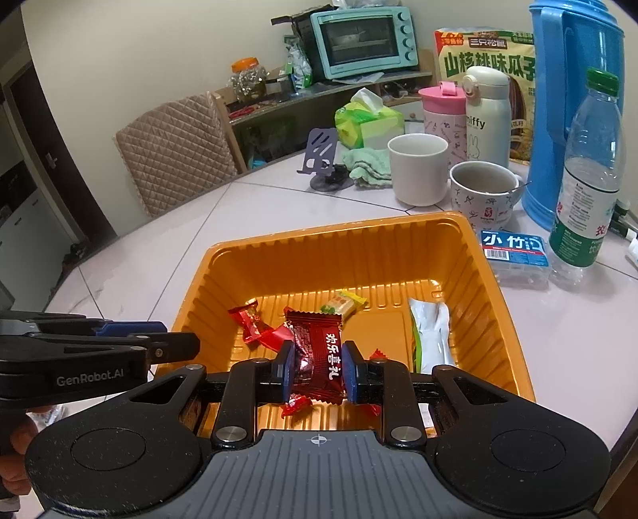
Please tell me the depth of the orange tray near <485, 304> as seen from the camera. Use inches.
7.8 in

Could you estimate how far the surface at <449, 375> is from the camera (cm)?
8.2 cm

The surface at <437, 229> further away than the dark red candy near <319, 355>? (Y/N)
Y

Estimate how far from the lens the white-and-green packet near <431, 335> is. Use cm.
22.7 cm

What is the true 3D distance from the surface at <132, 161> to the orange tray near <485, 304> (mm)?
1236 mm

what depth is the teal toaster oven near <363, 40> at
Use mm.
919 mm

